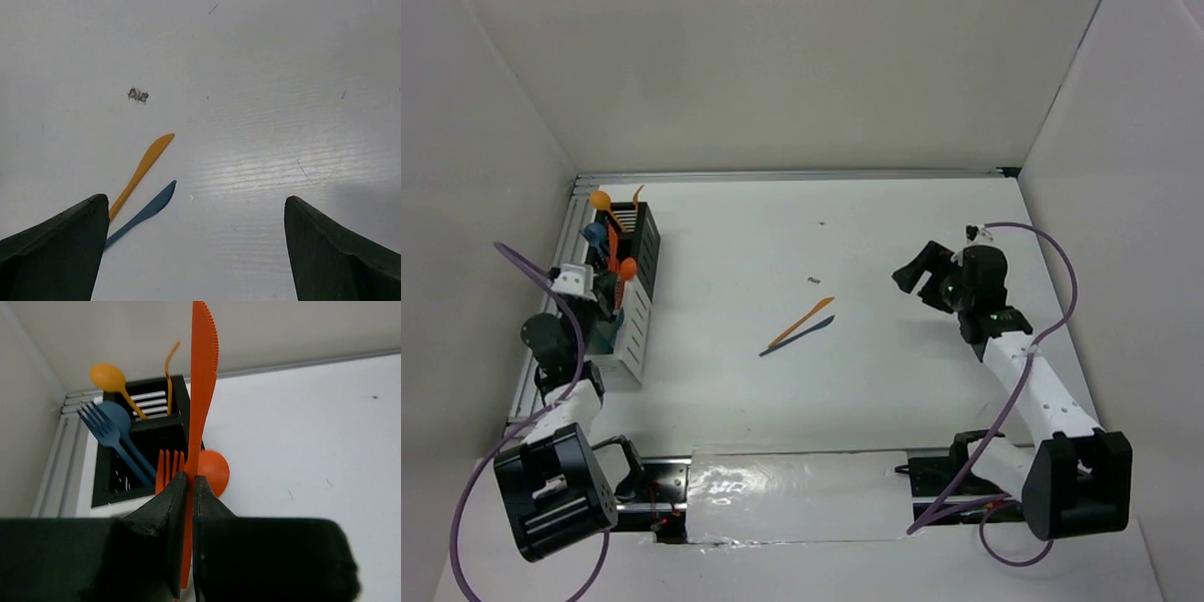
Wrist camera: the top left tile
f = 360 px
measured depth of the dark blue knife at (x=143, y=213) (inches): 14
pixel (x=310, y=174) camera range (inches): 11
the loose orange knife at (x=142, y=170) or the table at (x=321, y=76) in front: table
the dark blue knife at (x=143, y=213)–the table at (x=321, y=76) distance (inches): 8
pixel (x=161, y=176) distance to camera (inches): 14
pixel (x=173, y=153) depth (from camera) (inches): 14
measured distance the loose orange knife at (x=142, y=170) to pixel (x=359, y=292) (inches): 12
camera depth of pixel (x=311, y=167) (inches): 11
